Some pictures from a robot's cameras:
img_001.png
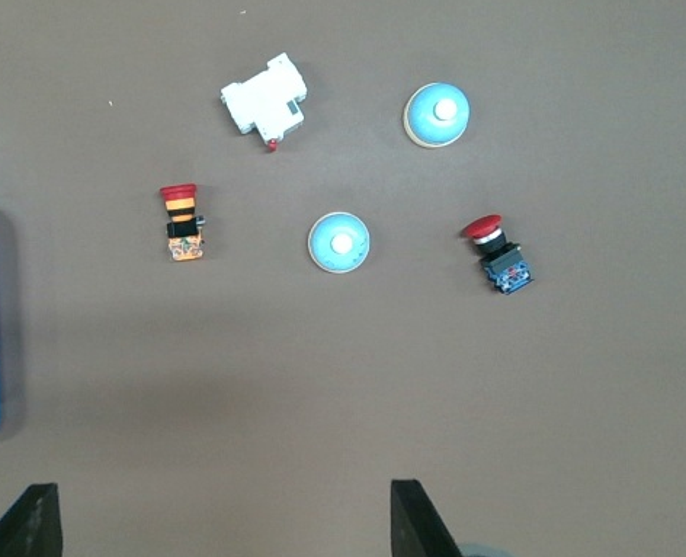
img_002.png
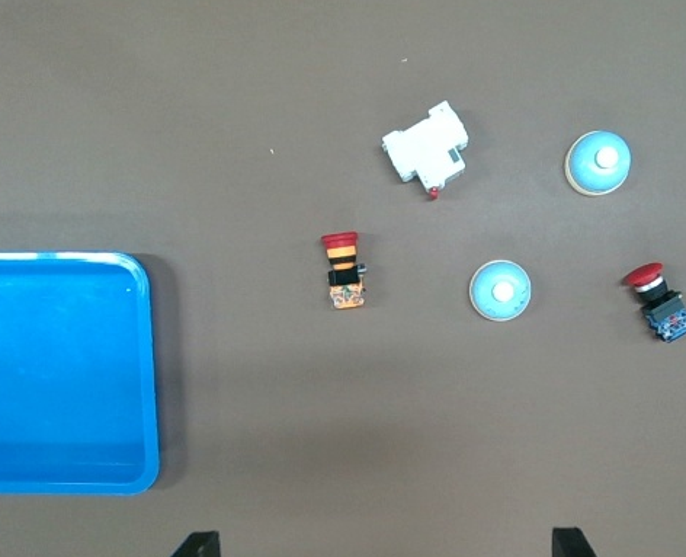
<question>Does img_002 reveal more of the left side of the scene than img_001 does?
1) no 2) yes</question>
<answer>2) yes</answer>
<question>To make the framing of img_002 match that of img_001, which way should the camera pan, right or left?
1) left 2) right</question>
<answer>2) right</answer>
